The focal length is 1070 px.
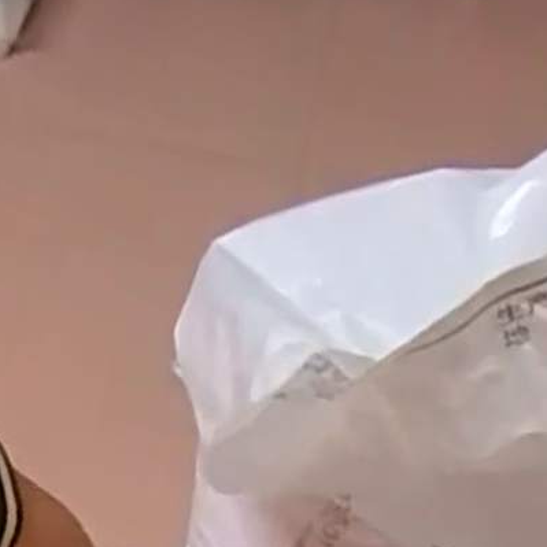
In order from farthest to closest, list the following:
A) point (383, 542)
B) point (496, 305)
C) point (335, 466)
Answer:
1. point (383, 542)
2. point (335, 466)
3. point (496, 305)

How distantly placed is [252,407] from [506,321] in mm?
141

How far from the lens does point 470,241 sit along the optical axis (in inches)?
32.04

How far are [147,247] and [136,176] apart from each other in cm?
10.6

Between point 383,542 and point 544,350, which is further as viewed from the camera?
point 383,542

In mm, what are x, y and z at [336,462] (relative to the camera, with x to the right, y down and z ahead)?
(38, 114, 637)

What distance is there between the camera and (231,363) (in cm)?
65.0

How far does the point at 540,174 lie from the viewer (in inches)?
30.57

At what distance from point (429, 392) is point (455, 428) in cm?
3.9

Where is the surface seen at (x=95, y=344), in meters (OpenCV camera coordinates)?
(-0.275, 0.112, 1.674)

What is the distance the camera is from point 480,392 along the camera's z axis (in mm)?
571

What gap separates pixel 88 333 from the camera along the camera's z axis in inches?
65.59

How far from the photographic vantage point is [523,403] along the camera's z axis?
0.582 metres

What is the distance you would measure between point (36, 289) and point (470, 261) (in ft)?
3.235

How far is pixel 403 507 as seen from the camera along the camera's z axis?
77.2cm

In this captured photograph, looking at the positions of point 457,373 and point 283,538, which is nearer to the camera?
point 457,373

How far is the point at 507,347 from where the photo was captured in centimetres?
56.3

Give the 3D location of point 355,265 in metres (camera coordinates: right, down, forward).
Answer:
(0.065, -0.006, 0.840)

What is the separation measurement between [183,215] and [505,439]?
3.262ft

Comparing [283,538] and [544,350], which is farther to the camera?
[283,538]

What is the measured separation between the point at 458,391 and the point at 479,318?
0.044m

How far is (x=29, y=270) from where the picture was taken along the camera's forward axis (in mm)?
1653

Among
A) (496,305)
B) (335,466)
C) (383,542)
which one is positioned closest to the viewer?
(496,305)
